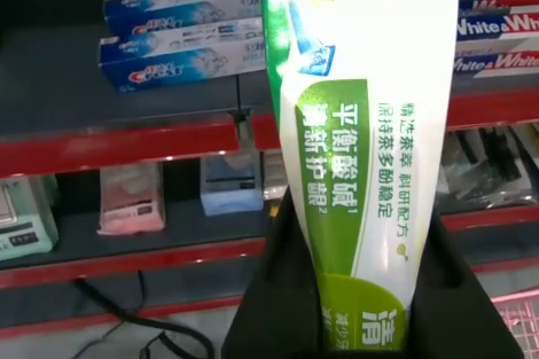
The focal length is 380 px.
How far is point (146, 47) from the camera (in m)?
0.353
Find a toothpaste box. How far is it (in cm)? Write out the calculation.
Pixel: (528, 39)
Endpoints: (523, 7), (528, 73)
Span in pixels = sqrt((528 - 523)^2 + (73 - 7)^2) = 66 px
Physical span ≈ 6.6 cm
Depth = focal length * physical span / span in pixels = 380 * 6.6 / 66 = 38.0 cm
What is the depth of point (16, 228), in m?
0.701
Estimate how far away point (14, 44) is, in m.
0.417
